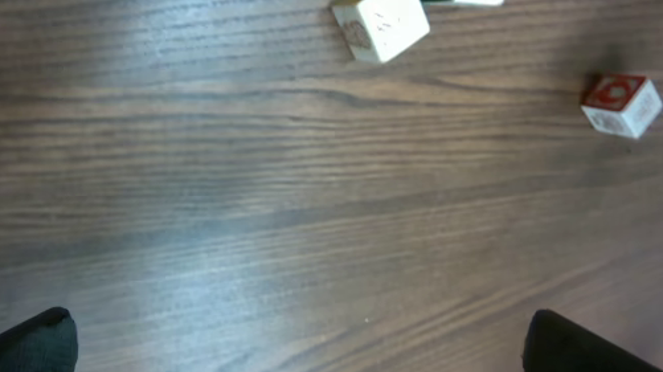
If I'm facing the camera, should I look to my left or right of the small cube located at [381, 19] to find the red-and-white block located at [623, 105]?
left
In the picture, if the red-and-white block located at [623, 105] slid a little to the right, would the sideways gap between the red-and-white block located at [623, 105] and the small cube located at [381, 19] widen?
yes
Suppose you tipped the photo onto its side so its top edge faced right. Which of the small cube located at [381, 19] or the red-and-white block located at [623, 105] would sit nearer the right edge?
the small cube
